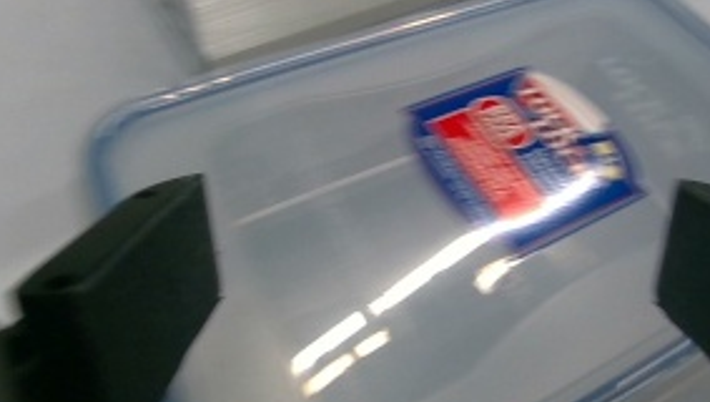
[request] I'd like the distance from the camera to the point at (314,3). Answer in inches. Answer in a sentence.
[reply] It's roughly 10.2 in from the lens.
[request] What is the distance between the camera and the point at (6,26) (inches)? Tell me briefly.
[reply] Around 10.4 in.
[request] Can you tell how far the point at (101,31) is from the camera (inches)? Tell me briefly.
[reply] Somewhere near 10.4 in.
